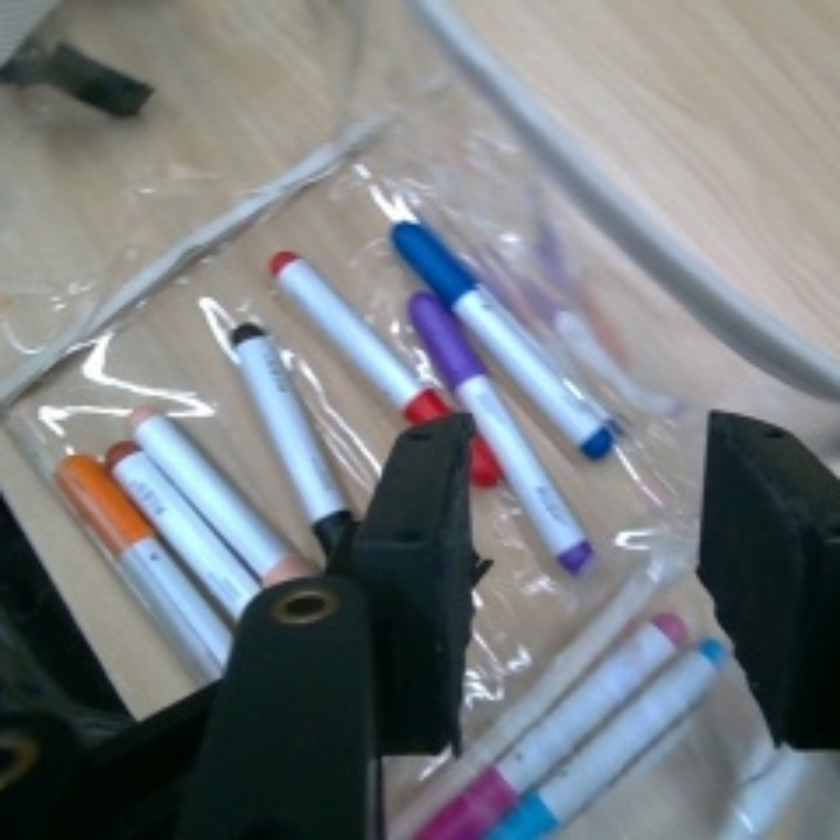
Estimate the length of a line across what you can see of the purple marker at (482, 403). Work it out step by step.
True size ≈ 13.2 cm
Edge pixels: (415, 295), (583, 566)
Size in the image = √((583 - 415)² + (566 - 295)²) = 319 px
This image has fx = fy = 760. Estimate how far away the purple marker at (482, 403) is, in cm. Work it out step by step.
Depth = focal length × true size / size in the image = 760 × 13.2 / 319 = 31.4 cm
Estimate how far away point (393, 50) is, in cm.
37.4
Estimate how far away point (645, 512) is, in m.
0.319
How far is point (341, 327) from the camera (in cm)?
31.9
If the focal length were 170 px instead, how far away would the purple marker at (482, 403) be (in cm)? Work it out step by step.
Depth = focal length × true size / size in the image = 170 × 13.2 / 319 = 7.0 cm
